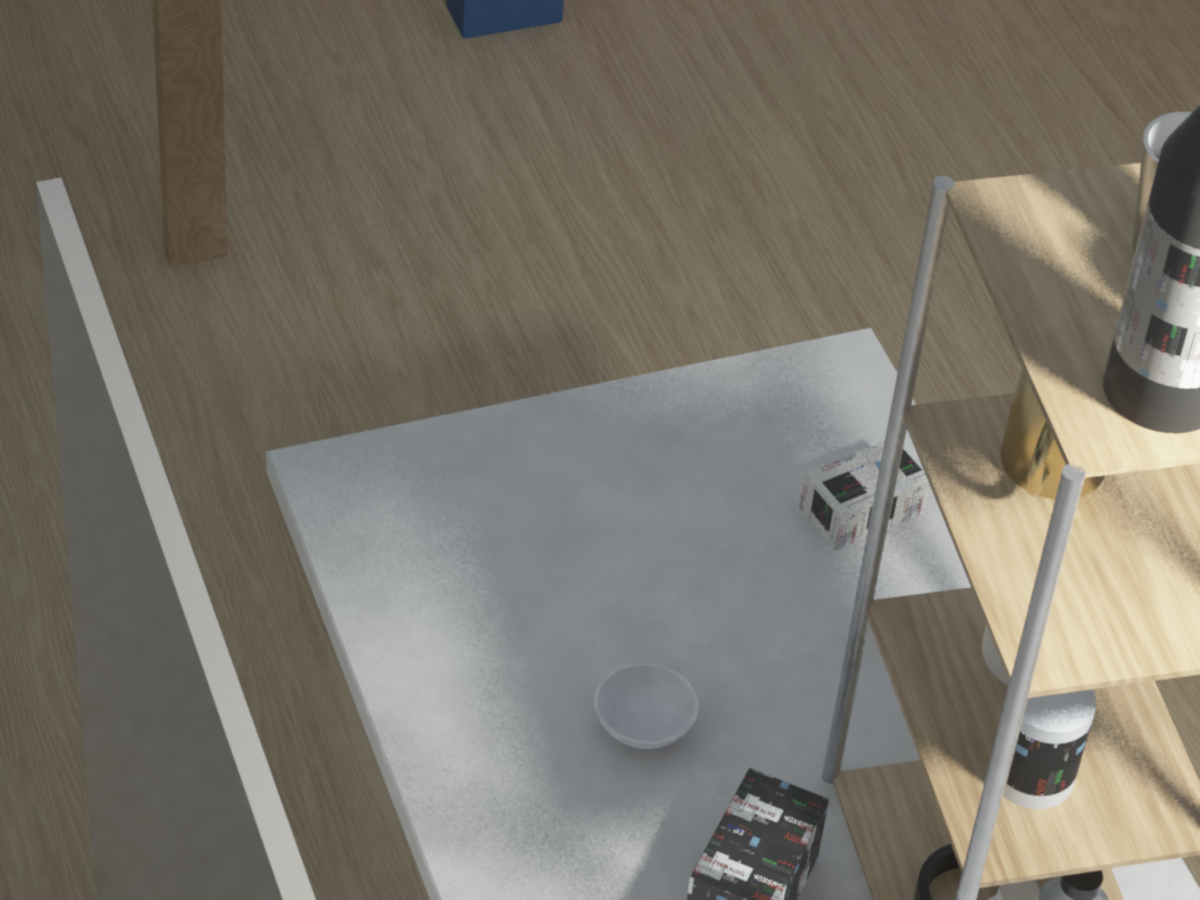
Prompt: Grasp planning: width of the bowl?
Response: 0.08 metres

